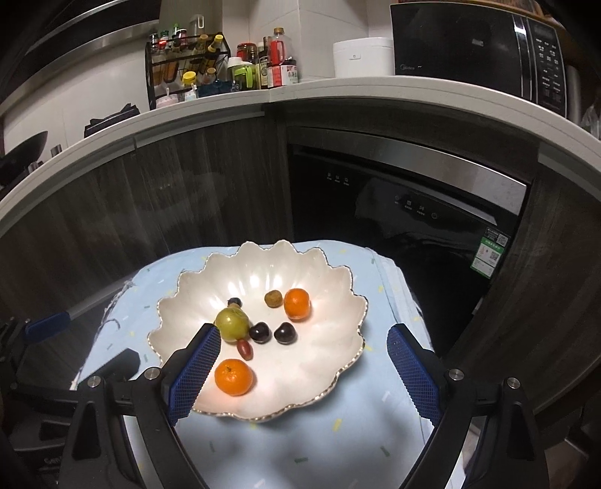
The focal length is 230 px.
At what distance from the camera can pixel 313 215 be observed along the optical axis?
25.74 inches

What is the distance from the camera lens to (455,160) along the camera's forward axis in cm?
27.3

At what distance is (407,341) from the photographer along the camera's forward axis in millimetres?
90

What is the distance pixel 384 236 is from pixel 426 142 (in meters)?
0.226

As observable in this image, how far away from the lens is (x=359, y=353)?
0.698 ft

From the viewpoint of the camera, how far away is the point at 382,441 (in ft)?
0.600

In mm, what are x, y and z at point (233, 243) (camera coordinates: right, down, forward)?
(-212, -53, 707)

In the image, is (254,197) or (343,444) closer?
(343,444)

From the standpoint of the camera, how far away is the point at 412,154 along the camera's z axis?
1.089 feet

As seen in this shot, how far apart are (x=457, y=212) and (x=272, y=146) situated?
529 millimetres

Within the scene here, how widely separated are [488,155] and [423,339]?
0.284 metres

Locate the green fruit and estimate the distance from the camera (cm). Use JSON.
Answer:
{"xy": [232, 324], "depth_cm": 28.1}

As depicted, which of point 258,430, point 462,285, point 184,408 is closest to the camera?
point 184,408

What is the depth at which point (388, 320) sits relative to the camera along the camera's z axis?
31.5 centimetres

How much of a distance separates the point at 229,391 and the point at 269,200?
0.592 metres

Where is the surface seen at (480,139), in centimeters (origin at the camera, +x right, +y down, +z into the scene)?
(25.8, -17.4, 22.2)

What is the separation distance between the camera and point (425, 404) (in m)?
0.066

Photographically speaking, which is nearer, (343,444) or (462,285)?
(343,444)
